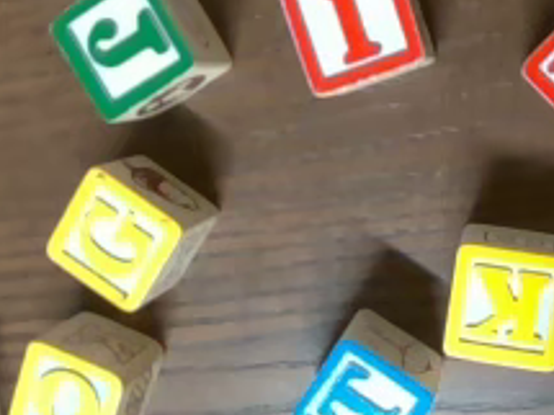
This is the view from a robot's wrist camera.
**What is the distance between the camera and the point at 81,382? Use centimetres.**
Roughly 24.3 cm.

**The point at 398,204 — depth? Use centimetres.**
Roughly 24.1 cm.

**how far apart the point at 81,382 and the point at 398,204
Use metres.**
Roughly 0.103 m.

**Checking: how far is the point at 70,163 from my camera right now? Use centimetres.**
Roughly 26.7 cm.

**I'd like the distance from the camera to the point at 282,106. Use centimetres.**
Roughly 24.6 cm.

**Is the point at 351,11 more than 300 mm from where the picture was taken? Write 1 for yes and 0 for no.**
0

